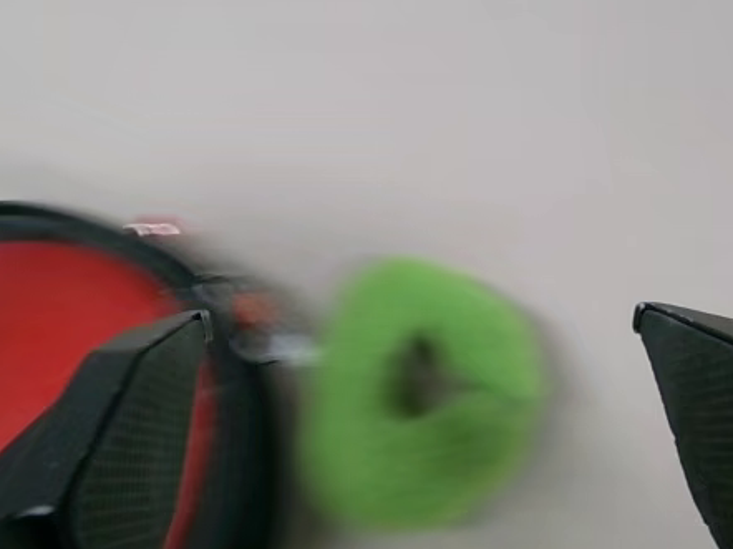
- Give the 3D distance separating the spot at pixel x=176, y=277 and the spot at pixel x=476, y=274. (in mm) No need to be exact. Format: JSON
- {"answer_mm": 88}
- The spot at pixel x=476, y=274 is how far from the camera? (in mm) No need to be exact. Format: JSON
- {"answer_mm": 196}
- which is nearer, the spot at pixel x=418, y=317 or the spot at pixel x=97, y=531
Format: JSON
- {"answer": "spot at pixel x=97, y=531"}
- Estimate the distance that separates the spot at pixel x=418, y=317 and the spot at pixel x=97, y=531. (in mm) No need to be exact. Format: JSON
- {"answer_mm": 123}
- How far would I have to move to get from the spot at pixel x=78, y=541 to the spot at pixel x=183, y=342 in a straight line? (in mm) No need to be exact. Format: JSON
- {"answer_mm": 37}
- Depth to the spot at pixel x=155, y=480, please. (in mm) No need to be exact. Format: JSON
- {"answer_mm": 79}
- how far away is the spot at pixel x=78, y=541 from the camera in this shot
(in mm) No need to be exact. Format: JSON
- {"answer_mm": 60}
